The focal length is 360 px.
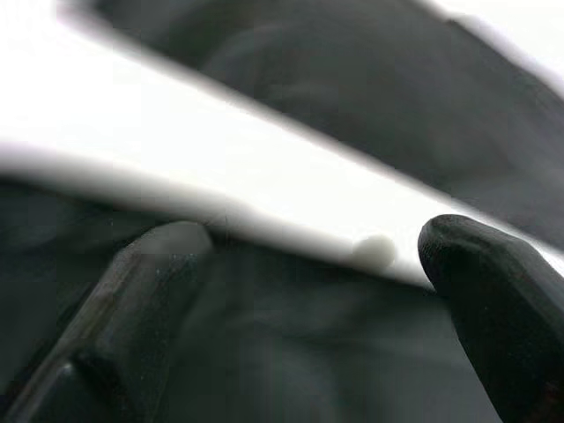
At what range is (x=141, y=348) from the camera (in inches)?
2.48

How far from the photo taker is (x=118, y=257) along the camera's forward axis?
0.233 feet

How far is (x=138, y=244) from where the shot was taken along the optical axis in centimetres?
7.4

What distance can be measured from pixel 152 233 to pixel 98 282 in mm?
17

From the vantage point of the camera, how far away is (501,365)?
68mm

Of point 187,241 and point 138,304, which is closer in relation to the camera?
point 138,304

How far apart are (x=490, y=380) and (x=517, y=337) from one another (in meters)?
0.011

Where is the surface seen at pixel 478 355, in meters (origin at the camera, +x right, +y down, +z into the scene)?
(0.040, 0.030, 0.074)

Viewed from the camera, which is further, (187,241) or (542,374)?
(187,241)

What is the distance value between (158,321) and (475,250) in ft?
0.219

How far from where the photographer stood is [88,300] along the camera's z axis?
0.202ft

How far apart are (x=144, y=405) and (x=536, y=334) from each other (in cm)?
7.1

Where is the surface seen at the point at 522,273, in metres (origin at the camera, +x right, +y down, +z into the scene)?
(0.044, 0.012, 0.066)

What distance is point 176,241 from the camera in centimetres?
8.2

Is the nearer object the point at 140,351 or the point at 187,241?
the point at 140,351

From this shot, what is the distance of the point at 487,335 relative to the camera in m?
0.072

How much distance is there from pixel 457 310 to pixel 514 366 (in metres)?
0.018

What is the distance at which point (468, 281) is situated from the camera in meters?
0.078

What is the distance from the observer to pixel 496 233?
0.257 ft

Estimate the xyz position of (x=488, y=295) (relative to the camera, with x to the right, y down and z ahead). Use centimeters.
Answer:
(4.1, 1.7, 7.2)
